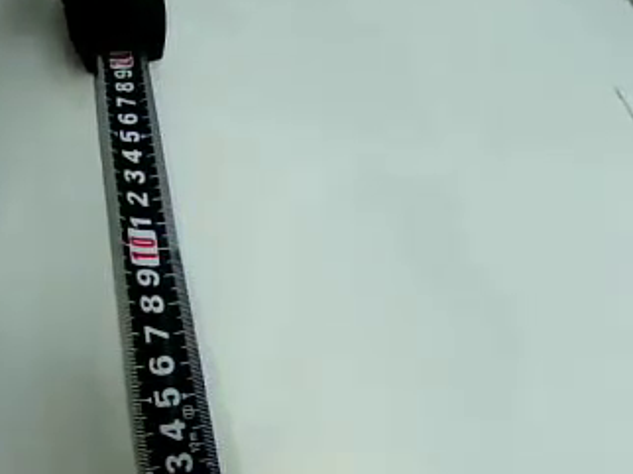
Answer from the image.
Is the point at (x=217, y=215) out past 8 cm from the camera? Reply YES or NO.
YES

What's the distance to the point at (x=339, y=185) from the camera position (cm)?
16.6 cm

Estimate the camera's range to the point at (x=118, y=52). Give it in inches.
6.3 in

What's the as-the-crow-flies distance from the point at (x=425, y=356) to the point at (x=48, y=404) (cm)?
13.4 cm

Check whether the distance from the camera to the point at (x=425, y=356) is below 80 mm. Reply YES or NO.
NO

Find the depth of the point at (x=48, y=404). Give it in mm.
107 mm

